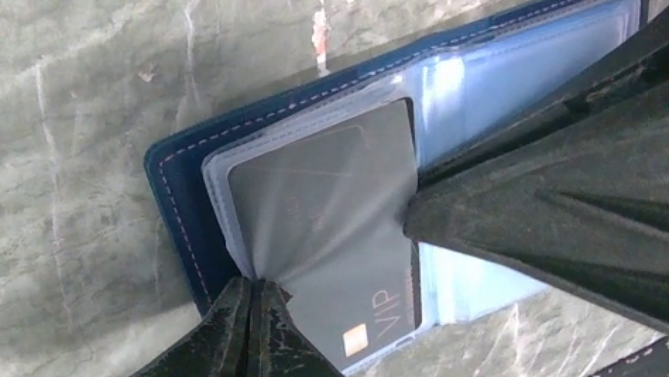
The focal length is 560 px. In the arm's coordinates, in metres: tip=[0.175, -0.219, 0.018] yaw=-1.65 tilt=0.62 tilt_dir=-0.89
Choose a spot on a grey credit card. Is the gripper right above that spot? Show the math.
Grey credit card: pixel (340, 212)
Where the gripper would land: (264, 274)
Offset right in the picture ≈ 0.016 m
Offset up in the picture ≈ 0.021 m
Picture right, in the arm's axes = (cos(yaw), sin(yaw)) = (cos(-1.65), sin(-1.65)) = (-0.079, -0.997)
Picture up, in the arm's axes = (-sin(yaw), cos(yaw)) = (0.997, -0.079)
Move = offset right × picture right + offset up × picture up = 0.016 × (-0.079, -0.997) + 0.021 × (0.997, -0.079) = (0.020, -0.018) m
Goal = tip + move = (0.175, -0.219) + (0.020, -0.018) = (0.195, -0.237) m
Length of the move = √(0.020² + (-0.018)²) = 0.027 m
Lined up (within 0.02 m)? 0.027 ≥ 0.02, so no
